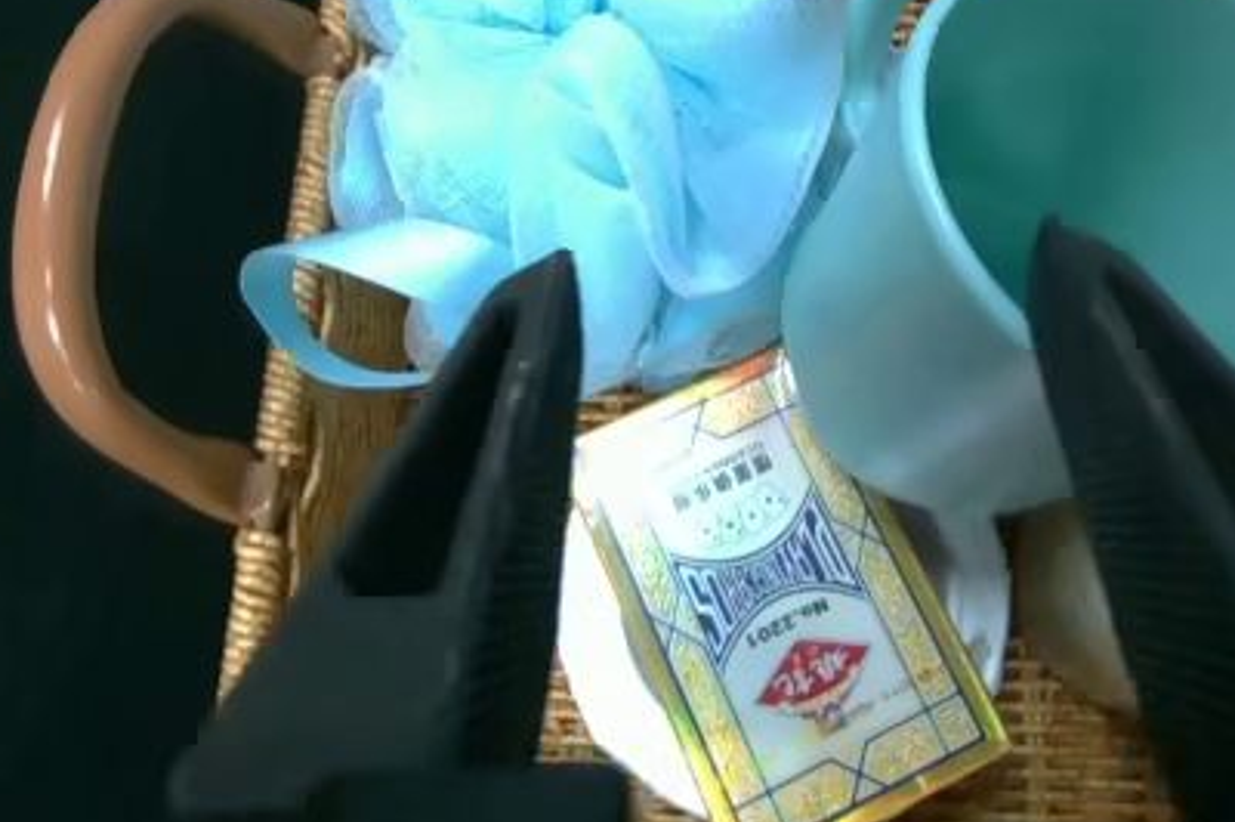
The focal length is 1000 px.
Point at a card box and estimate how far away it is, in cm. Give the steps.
Pixel: (788, 607)
Edge pixels: (646, 672), (906, 542)
Size in pixels = sqrt((906 - 646)**2 + (672 - 542)**2) = 291 px
Actual size ~ 6.1 cm
Depth = focal length * actual size / size in pixels = 1000 * 6.1 / 291 = 21.0 cm
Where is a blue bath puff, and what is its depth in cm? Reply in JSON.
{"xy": [557, 35], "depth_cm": 20.3}
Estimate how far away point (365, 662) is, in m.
0.07
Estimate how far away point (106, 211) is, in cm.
31.9
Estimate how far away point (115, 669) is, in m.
0.27
